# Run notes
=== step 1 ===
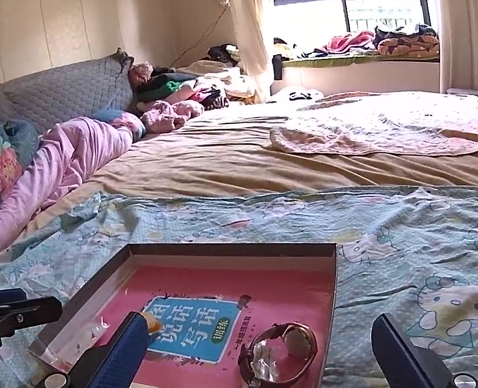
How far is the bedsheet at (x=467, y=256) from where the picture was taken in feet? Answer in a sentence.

It's about 1.0 ft away.

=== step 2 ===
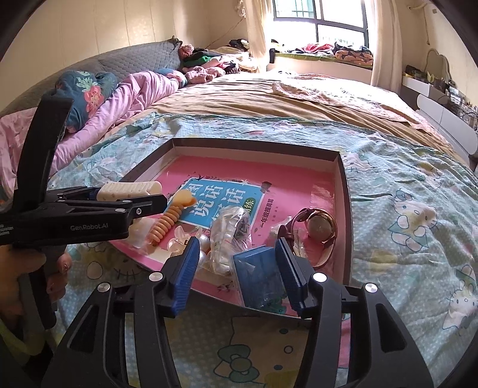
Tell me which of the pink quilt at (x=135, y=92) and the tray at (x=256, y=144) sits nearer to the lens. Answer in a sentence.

That would be the tray.

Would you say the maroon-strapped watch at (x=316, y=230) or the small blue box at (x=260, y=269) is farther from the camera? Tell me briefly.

The maroon-strapped watch.

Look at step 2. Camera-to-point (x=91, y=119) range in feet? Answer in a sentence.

It's about 1.7 ft away.

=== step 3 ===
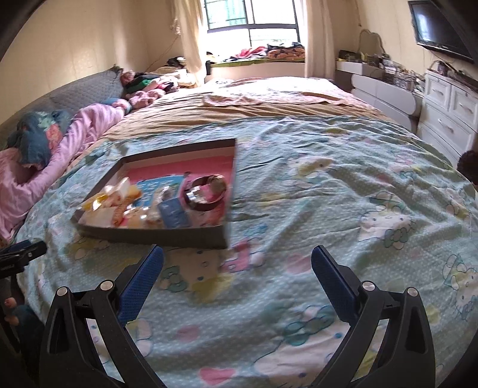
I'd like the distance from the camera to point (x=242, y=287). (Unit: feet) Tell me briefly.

Around 0.5 ft.

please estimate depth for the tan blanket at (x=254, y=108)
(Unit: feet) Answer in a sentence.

It's roughly 2.1 ft from the lens.

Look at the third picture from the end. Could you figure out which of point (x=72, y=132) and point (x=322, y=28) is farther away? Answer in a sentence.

Point (x=322, y=28) is farther.

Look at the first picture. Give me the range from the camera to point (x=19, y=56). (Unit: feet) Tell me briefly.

Somewhere near 4.9 ft.

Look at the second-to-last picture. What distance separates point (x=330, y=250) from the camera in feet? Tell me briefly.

Around 0.5 ft.

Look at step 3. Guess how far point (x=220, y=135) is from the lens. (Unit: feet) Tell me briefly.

1.6 ft, roughly.

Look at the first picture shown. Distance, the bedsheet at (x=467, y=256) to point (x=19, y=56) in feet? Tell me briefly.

7.5 ft or so.

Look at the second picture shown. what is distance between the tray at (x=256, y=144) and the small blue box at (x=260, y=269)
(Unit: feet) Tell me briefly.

Around 0.7 ft.

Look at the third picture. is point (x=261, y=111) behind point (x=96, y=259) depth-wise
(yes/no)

yes

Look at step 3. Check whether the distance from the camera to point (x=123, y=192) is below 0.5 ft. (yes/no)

no

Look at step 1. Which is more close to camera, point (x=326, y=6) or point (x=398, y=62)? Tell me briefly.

Looks like point (x=398, y=62).

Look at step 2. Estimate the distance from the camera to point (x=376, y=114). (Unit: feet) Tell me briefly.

Approximately 1.5 ft.

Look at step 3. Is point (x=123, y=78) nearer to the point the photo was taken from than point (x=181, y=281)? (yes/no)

no

